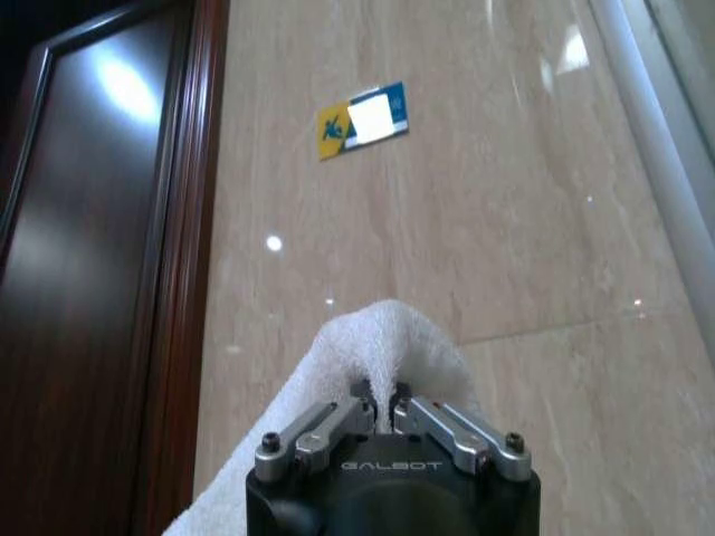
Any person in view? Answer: no
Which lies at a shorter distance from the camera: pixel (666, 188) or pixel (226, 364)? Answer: pixel (666, 188)
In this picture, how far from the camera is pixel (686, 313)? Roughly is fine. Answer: about 32 cm
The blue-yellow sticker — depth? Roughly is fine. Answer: about 48 cm
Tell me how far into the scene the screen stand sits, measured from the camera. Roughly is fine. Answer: not in view
